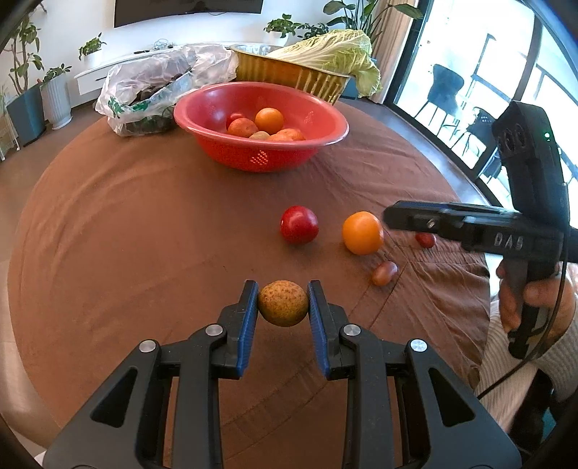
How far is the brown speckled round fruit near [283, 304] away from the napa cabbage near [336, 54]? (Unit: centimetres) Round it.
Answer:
37cm
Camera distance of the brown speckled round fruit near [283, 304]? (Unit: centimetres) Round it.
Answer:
11cm
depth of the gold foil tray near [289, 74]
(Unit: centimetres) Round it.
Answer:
28cm
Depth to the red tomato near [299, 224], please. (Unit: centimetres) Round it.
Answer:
17cm
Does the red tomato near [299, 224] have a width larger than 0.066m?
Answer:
nope
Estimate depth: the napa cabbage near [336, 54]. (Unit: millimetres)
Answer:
267mm
